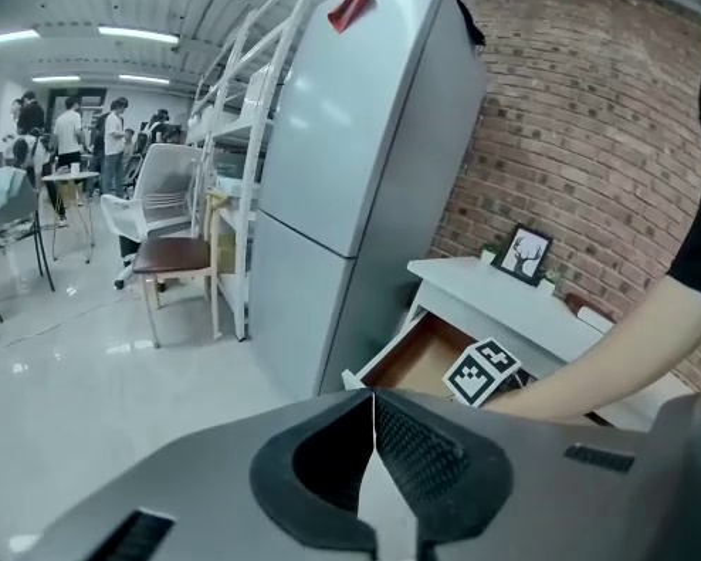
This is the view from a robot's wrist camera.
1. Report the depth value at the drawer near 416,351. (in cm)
52.0 centimeters
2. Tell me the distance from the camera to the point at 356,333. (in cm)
76.3 centimeters
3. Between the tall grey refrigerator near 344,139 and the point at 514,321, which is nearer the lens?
The point at 514,321
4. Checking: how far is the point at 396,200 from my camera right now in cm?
56.3 centimeters
